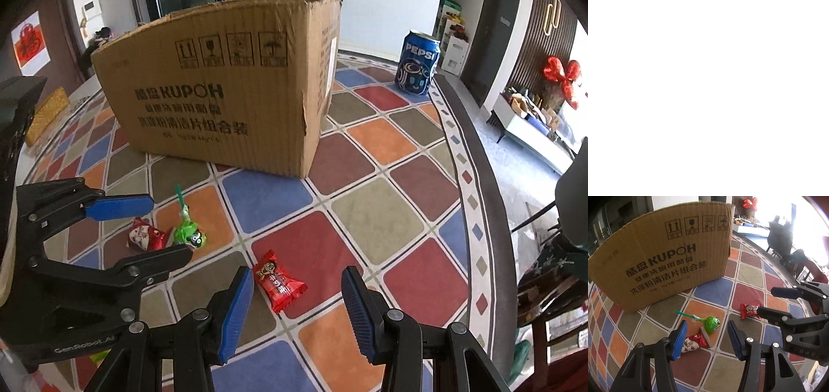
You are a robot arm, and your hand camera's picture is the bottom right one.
For this image, determine the depth of the green lollipop @ x=712, y=324. Measure in cm. Return JSON. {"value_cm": 12.6}
Identify whichever of the spot at pixel x=700, y=242 and the spot at pixel x=656, y=291 lies farther from the camera. Return JSON. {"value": "spot at pixel x=656, y=291"}
Say how far the red-and-white candy packet @ x=695, y=343 is from the green lollipop @ x=712, y=324. Measure in cm. Return JSON. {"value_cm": 3.5}
How far away from the viewer does the red-and-white candy packet @ x=695, y=343 sit in cm? Return JSON. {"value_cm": 11.6}
Next, the distance between the spot at pixel x=684, y=376 and the spot at pixel x=755, y=314. Measure in cm. Return JSON. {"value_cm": 15.7}
